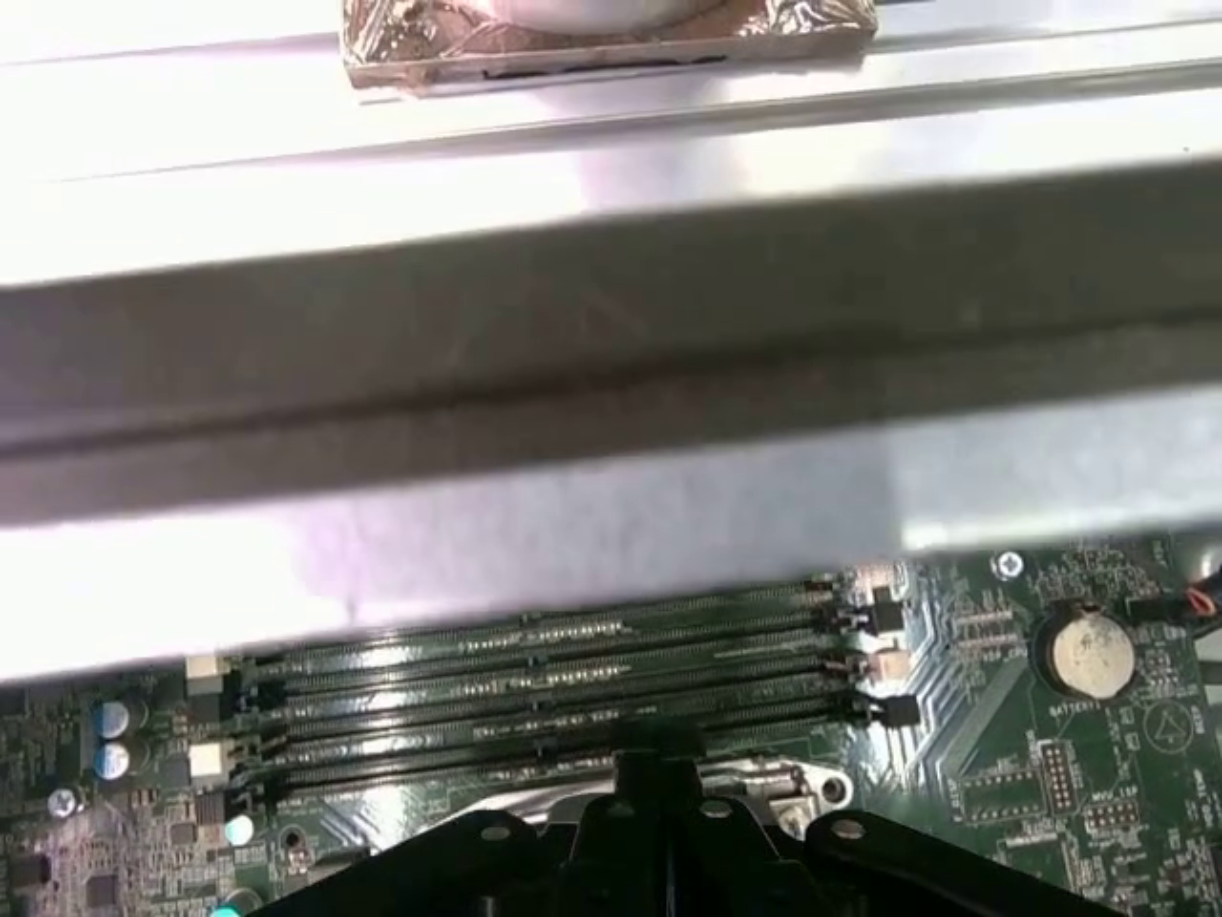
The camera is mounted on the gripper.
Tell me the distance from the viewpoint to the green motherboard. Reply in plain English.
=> It's roughly 0.18m from the lens.
